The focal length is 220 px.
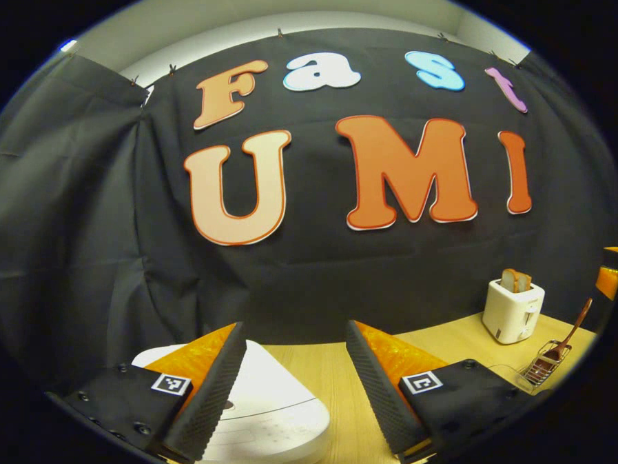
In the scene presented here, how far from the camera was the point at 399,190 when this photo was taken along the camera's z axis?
431mm

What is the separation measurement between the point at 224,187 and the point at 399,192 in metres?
0.42

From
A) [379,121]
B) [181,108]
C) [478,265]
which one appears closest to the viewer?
[379,121]

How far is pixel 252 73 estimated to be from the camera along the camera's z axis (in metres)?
0.53

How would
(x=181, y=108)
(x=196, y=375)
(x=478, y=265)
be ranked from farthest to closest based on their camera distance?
(x=181, y=108), (x=478, y=265), (x=196, y=375)

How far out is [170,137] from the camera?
0.59 meters

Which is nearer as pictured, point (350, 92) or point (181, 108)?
point (350, 92)

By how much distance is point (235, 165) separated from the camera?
0.51m

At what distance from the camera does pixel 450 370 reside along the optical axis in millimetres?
64

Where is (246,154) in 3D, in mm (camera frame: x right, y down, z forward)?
(-150, -219, 498)

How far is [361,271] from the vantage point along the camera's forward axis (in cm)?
49.1

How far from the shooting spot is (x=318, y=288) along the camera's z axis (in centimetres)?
50.8

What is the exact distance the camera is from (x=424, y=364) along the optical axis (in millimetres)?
81

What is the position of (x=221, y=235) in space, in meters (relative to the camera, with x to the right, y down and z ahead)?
(-0.219, 0.009, 0.522)

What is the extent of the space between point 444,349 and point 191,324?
2.540 feet

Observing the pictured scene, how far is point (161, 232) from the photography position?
596mm

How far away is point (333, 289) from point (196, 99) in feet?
2.68

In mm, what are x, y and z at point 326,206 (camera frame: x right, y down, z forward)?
(39, -62, 469)

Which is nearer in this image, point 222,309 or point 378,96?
point 378,96

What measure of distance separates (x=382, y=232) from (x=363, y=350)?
0.38 m

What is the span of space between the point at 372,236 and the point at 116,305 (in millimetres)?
747

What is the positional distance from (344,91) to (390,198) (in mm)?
341

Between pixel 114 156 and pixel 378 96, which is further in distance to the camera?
pixel 114 156
